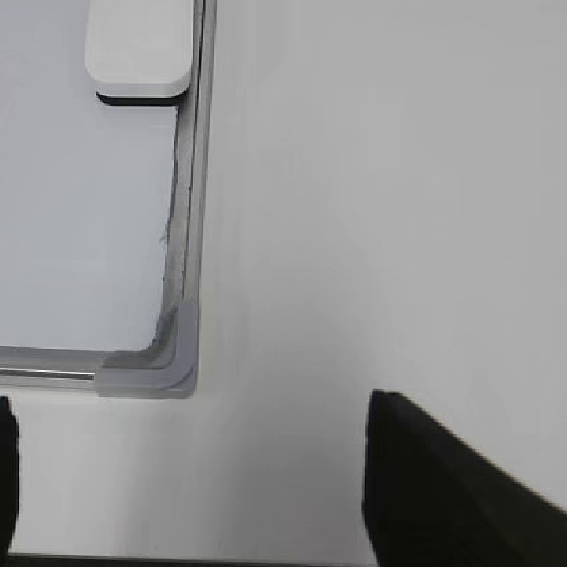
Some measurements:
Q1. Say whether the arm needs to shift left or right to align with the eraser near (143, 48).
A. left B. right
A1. A. left

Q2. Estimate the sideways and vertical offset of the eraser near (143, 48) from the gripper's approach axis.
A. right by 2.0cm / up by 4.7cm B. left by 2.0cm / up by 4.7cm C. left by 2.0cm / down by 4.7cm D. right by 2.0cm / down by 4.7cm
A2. B. left by 2.0cm / up by 4.7cm

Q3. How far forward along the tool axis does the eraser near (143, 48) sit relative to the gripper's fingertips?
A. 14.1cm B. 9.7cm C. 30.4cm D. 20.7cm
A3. C. 30.4cm

